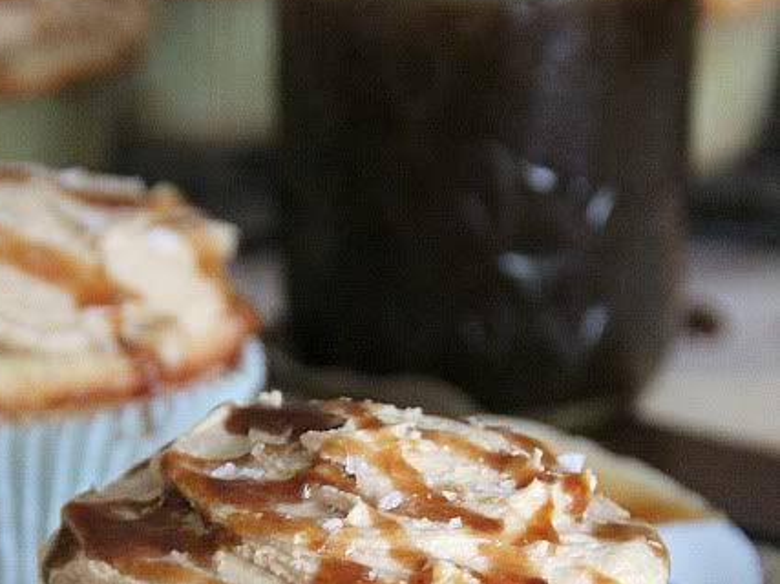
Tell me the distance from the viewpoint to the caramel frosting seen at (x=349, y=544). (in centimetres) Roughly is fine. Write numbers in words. thirty-three centimetres
